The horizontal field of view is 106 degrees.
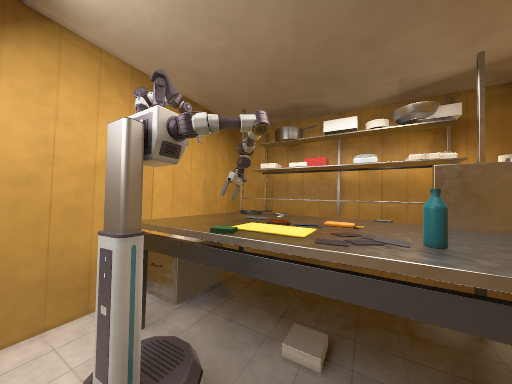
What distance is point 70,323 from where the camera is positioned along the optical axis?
64.06 inches

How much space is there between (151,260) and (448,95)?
3.959 metres

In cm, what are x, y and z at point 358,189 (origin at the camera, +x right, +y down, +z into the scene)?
(150.6, -3.7, 286.5)

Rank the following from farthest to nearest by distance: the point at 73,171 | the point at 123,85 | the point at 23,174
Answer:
the point at 123,85, the point at 73,171, the point at 23,174

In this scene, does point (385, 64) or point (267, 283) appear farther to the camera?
point (267, 283)

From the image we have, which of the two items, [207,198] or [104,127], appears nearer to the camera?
[104,127]

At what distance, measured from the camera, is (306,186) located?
324.4 cm

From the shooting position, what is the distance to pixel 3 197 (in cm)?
133.9

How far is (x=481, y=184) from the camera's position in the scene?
1.465 m

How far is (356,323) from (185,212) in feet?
7.464

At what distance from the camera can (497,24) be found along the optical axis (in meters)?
1.476

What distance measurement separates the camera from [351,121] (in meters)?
2.536

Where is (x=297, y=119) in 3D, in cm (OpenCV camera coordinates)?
(71.2, -124.3, 334.3)

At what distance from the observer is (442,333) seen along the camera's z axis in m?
1.627

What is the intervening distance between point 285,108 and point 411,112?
5.075ft

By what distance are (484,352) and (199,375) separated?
79.90 inches

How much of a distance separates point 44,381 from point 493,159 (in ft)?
14.146

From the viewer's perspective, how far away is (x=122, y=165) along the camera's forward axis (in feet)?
2.681

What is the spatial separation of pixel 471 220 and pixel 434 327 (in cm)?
99.4

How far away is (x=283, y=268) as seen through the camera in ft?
3.150

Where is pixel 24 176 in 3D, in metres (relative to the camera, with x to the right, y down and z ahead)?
(-1.687, -0.113, 1.421)

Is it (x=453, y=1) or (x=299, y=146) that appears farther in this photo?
(x=299, y=146)

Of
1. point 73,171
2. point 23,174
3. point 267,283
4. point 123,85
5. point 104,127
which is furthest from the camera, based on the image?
point 267,283
